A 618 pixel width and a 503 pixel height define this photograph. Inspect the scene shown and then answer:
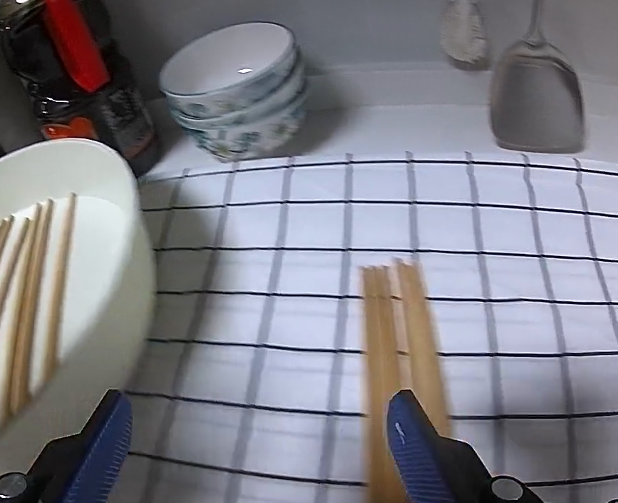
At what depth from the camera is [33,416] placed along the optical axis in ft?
0.547

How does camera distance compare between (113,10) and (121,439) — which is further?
(113,10)

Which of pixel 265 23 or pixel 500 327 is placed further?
pixel 265 23

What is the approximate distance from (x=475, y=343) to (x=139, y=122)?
335mm

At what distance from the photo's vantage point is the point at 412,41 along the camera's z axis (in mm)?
383

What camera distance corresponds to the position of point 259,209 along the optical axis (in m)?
0.330

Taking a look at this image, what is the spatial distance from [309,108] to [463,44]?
0.168 metres

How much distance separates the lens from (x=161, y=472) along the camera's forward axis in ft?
0.696

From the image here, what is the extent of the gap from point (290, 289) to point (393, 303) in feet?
0.223

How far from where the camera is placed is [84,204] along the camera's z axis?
0.341 m

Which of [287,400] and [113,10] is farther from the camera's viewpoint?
[113,10]

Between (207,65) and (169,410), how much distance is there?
0.281m

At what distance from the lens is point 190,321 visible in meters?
0.279

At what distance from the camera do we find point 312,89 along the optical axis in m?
0.420

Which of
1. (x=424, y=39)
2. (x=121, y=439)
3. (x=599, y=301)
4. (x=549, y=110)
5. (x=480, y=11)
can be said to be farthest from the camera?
(x=424, y=39)

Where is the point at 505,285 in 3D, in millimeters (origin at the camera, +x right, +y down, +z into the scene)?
(131, 19, 271)

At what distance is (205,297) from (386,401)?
0.456 feet

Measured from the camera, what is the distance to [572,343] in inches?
9.31

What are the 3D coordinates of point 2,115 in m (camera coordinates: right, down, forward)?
(-0.325, -0.159, 0.377)

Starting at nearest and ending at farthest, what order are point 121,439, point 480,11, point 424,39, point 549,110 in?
point 121,439 → point 549,110 → point 480,11 → point 424,39

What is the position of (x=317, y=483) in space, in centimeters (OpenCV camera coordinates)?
(0.7, 11.8, 20.4)

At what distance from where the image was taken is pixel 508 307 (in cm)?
26.0

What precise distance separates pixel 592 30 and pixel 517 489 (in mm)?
460
